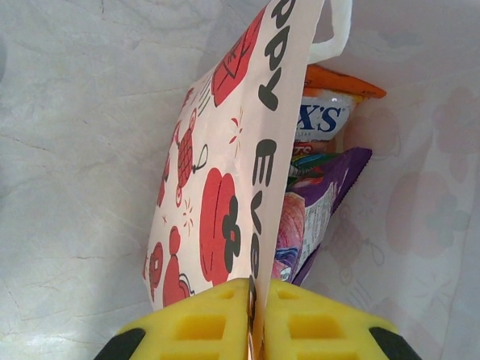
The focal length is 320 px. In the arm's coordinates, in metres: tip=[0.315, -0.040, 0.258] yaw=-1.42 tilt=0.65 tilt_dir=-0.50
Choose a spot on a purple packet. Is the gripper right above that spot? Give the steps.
Purple packet: pixel (315, 196)
Where the gripper would land: (215, 267)
Gap right in the image ~ 0.070 m
Gap up in the image ~ 0.027 m
Image right, in the arm's axes = (cos(yaw), sin(yaw)) = (cos(-1.42), sin(-1.42)) = (0.150, -0.989)
Image up, in the arm's axes = (-sin(yaw), cos(yaw)) = (0.989, 0.150)
Move = gap right * image right + gap up * image up = 0.070 * (0.150, -0.989) + 0.027 * (0.989, 0.150) = (0.037, -0.065) m
New position = tip + move = (0.315, -0.040) + (0.037, -0.065) = (0.352, -0.105) m
Distance to move = sqrt(0.037**2 + (-0.065)**2) = 0.075 m
Lined up (within 0.02 m)? 0.075 >= 0.02, so no
